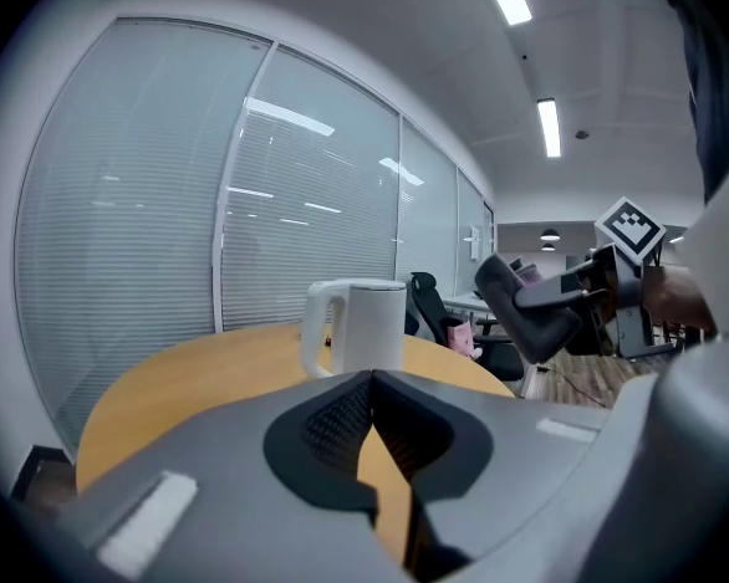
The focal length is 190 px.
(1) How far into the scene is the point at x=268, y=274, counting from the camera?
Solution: 81.2 cm
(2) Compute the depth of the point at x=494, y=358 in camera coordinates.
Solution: 105.8 cm
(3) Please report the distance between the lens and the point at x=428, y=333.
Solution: 162.6 cm
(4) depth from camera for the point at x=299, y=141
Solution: 77.8 cm
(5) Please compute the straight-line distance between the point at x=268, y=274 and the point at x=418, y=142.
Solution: 171.4 cm
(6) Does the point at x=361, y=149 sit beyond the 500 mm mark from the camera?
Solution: yes
